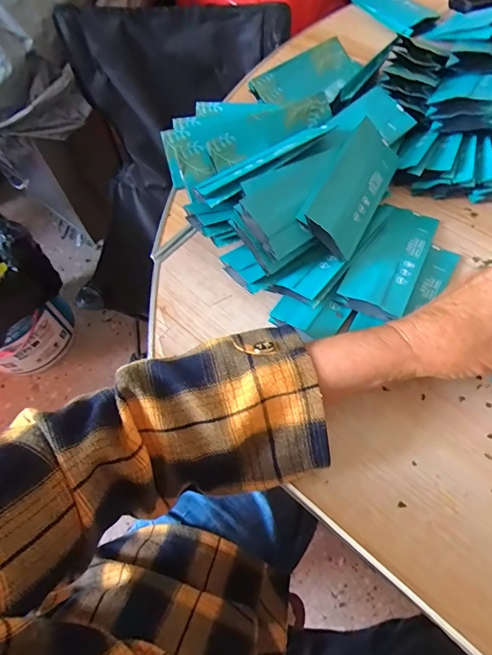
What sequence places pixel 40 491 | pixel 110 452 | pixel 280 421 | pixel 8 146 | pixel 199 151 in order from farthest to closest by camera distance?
pixel 8 146 → pixel 199 151 → pixel 280 421 → pixel 110 452 → pixel 40 491

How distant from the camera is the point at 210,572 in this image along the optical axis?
1.331 feet

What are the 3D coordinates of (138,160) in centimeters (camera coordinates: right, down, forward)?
(-24.3, -37.9, 90.5)

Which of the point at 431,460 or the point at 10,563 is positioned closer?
the point at 10,563

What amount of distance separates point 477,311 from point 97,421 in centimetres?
24.2

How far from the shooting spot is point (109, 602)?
13.66 inches

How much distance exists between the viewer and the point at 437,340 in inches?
9.66

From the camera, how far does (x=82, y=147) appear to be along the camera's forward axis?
944 mm

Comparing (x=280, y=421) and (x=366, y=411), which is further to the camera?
(x=366, y=411)

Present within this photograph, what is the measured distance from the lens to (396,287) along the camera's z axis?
0.327 metres

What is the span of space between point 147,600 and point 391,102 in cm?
51.4

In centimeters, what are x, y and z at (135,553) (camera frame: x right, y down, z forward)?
(-11.6, 23.6, 41.8)

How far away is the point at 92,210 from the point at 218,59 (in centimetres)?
59.6

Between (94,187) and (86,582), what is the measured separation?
3.211 feet

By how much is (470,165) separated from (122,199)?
0.751m

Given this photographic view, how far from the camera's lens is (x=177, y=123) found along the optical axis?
1.319ft

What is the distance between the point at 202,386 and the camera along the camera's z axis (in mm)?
255

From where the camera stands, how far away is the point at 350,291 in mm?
324

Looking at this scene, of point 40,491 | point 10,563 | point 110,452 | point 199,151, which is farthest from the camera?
point 199,151

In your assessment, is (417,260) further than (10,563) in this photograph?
Yes

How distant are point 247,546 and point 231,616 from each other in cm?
7.8

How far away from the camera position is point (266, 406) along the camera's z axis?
10.05 inches

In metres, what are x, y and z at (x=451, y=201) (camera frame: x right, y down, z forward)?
(0.202, -0.124, 0.393)
